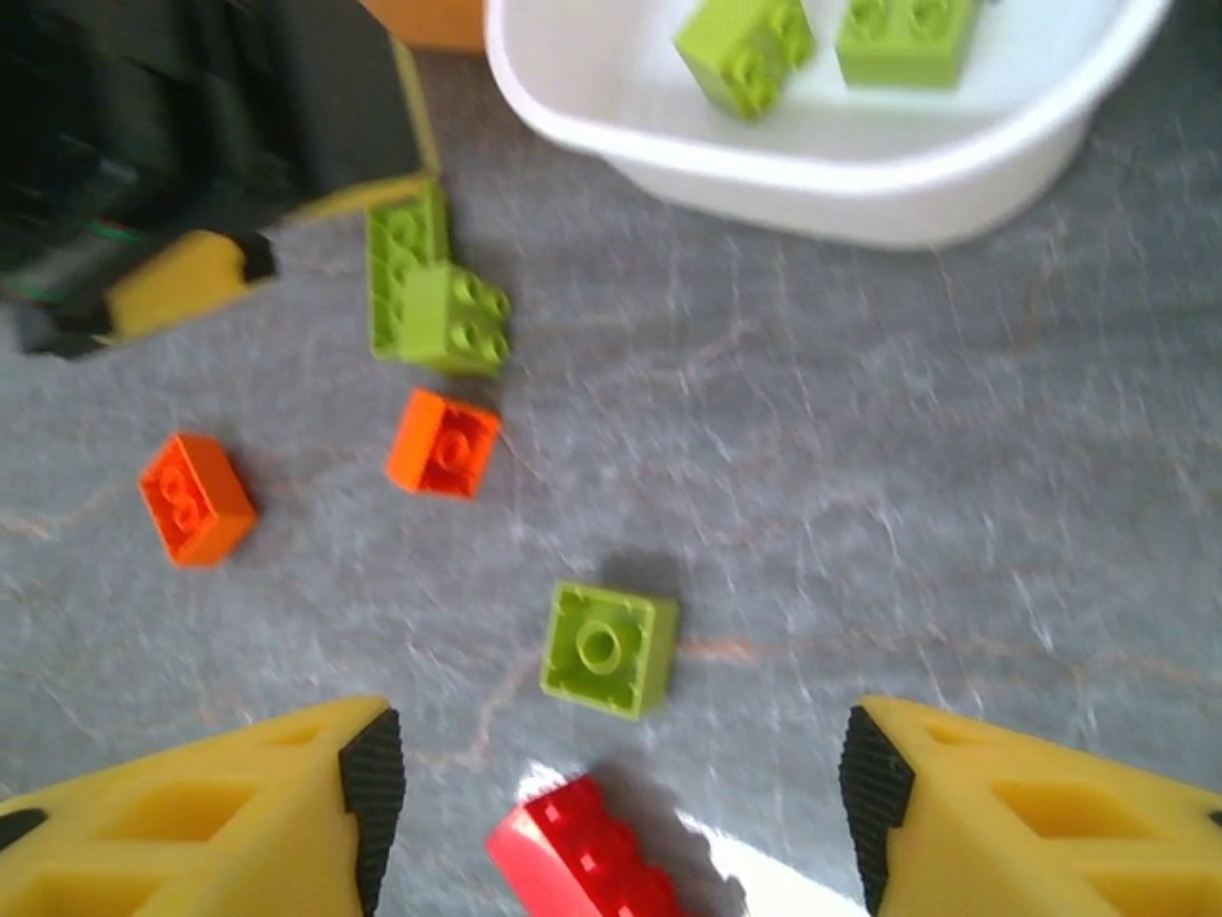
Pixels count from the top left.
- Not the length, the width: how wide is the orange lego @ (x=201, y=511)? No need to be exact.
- 38mm
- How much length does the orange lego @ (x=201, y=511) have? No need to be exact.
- 54mm
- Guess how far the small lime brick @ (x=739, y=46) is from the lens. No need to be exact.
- 208mm
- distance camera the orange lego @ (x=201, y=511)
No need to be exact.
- 303mm
